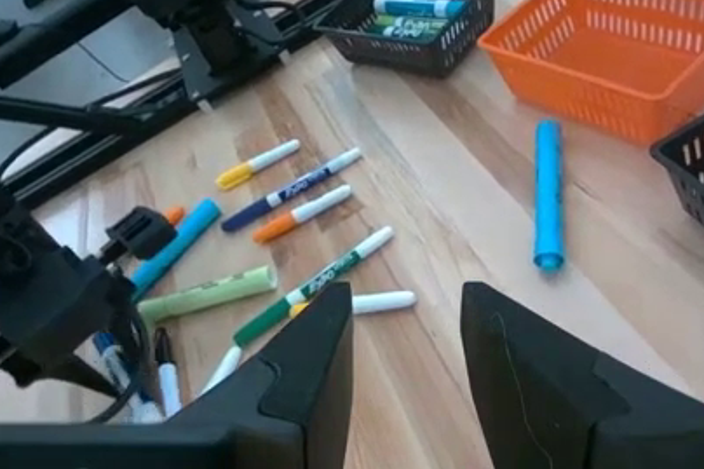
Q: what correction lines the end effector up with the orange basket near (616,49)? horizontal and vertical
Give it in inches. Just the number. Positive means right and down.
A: 7.7, -0.5
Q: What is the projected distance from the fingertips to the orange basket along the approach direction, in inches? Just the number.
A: 14.2
